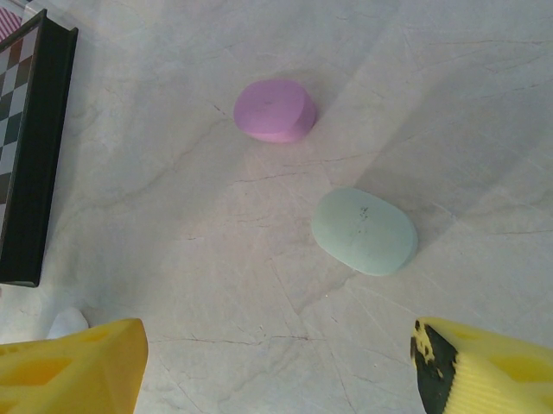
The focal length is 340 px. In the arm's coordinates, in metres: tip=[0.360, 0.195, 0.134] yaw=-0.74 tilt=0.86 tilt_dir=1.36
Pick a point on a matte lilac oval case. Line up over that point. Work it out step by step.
Matte lilac oval case: pixel (275, 111)
Spot straight below the gripper: (385, 314)
Error right in the picture ~ -0.053 m
Error up in the picture ~ 0.132 m
Picture right, in the arm's axes = (cos(yaw), sin(yaw)) = (cos(-0.74), sin(-0.74)) = (0.738, -0.674)
Picture up, in the arm's axes = (-sin(yaw), cos(yaw)) = (0.674, 0.738)
Move = error right * picture right + error up * picture up = -0.053 * (0.738, -0.674) + 0.132 * (0.674, 0.738) = (0.050, 0.133) m
New position = tip + move = (0.360, 0.195) + (0.050, 0.133) = (0.410, 0.328) m
Distance to move = sqrt(0.050**2 + 0.133**2) = 0.142 m
Already lined up (within 0.02 m)? 0.142 >= 0.02, so no
